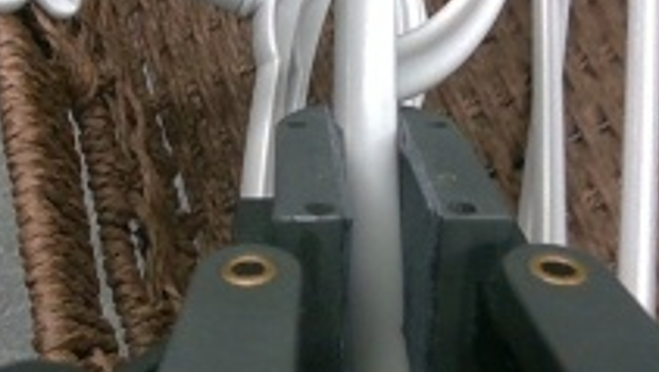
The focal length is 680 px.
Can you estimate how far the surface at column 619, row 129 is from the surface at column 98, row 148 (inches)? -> 7.1 inches
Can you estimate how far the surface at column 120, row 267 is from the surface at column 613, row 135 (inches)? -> 7.0 inches
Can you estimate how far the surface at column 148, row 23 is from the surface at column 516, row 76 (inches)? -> 6.0 inches
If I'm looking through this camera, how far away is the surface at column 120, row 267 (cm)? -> 17.3 centimetres
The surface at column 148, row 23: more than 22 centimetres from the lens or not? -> Yes
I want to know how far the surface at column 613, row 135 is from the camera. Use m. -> 0.248 metres
